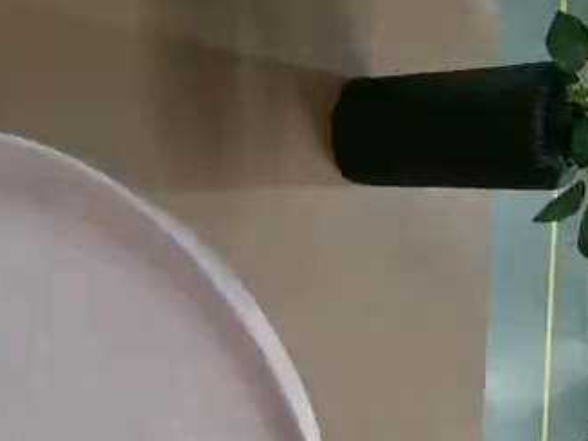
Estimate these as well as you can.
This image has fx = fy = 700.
Q: Not the length, the width: how wide is the black vase? A rough figure will do. Answer in a sentence.
A: The width across the black vase works out to 0.09 m.
Q: How far does the camera sit from the IKEA plate? A rough figure will do. Answer in a sentence.
A: The camera sees the IKEA plate at a depth of 0.18 m.
Q: Tell me how far it is between the IKEA plate @ (31,402) and the black vase @ (446,123). A rough figure will do. Answer in a sentence.
A: A string stretched from the IKEA plate to the black vase would measure 0.41 m.
